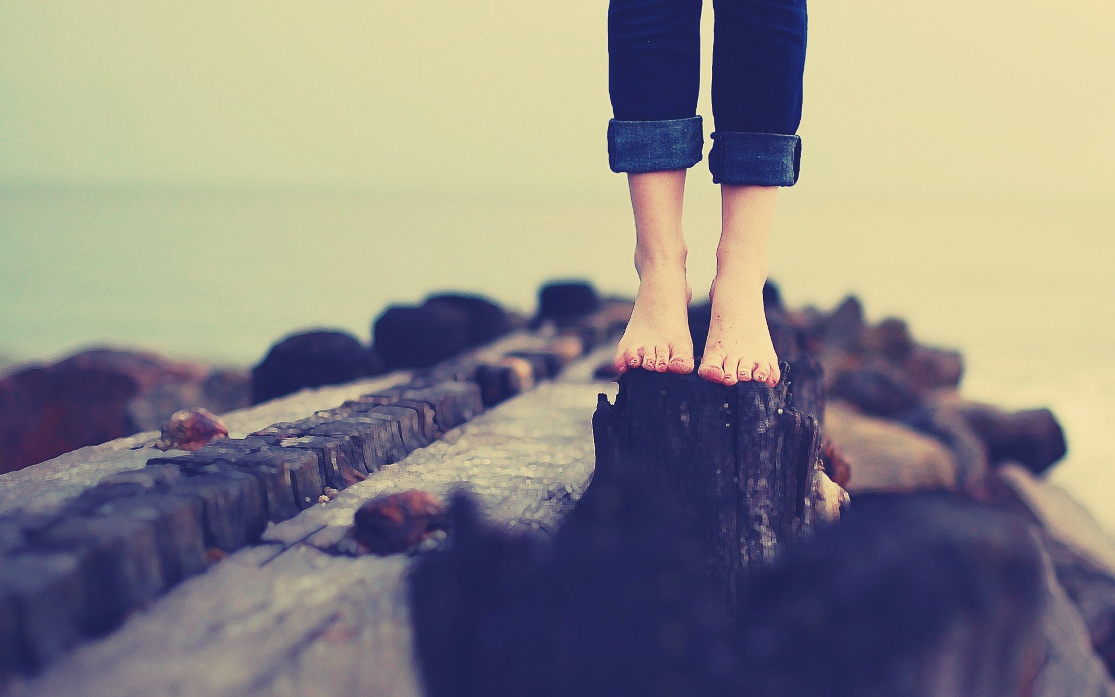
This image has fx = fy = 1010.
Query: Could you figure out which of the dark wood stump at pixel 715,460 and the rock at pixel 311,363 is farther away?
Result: the rock
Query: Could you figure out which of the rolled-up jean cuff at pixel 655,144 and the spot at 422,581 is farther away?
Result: the rolled-up jean cuff at pixel 655,144
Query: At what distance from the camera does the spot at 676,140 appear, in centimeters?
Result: 126.9 cm
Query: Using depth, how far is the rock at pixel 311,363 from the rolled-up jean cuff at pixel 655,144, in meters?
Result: 0.986 m
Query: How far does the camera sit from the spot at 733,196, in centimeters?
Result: 129.4 cm
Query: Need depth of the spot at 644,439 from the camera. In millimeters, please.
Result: 1140 mm
